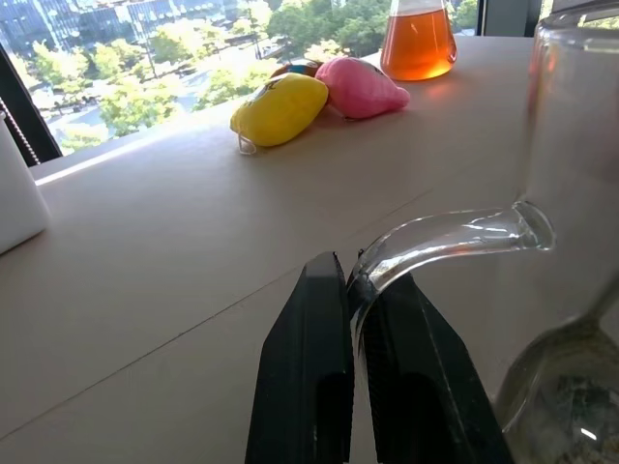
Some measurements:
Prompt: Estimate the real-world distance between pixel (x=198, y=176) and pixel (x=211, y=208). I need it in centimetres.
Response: 6.8

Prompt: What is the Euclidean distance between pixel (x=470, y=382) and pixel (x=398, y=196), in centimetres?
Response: 20.8

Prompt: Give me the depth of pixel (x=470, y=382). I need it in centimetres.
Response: 6.3

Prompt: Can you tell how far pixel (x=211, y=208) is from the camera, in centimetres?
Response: 30.0

